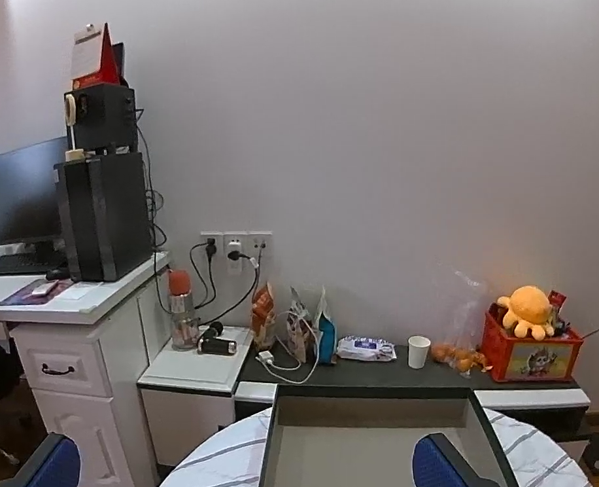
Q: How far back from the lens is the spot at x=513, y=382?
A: 114 cm
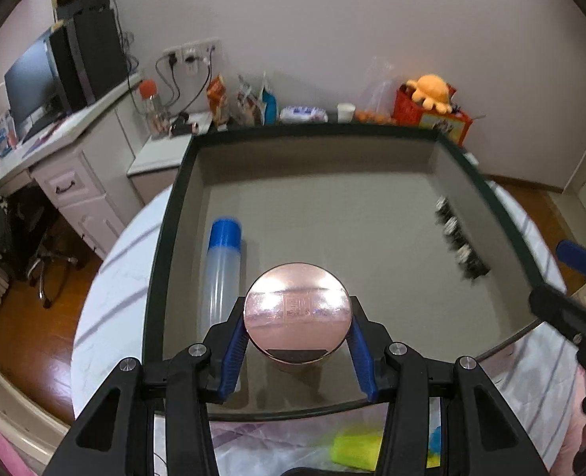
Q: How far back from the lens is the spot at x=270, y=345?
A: 9 cm
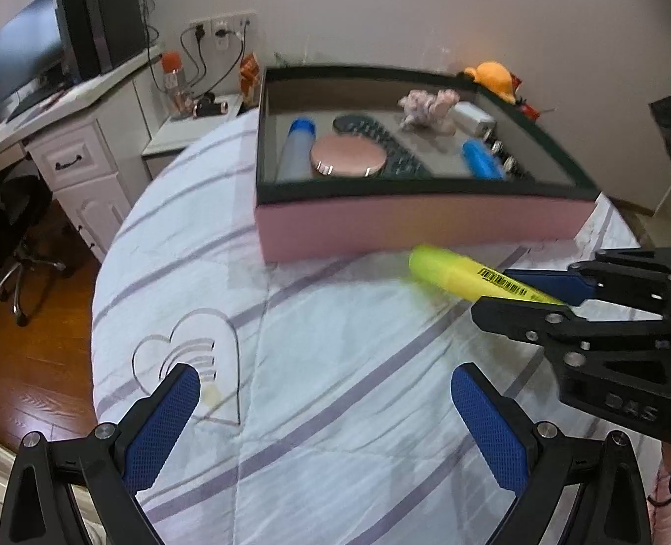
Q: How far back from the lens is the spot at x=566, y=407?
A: 13 cm
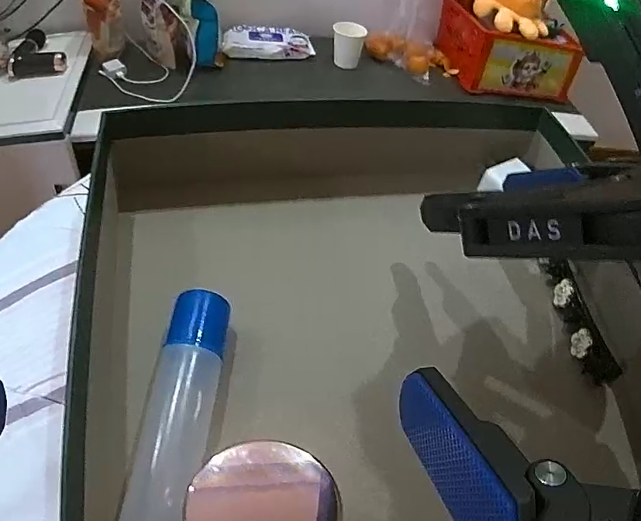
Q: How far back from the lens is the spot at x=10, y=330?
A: 19 cm
